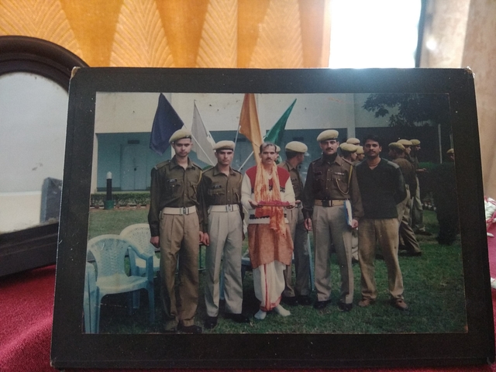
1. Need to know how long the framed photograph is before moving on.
18.5 centimeters
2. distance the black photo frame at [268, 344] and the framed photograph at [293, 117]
9.7 centimeters
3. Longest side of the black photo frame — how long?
17.9 centimeters
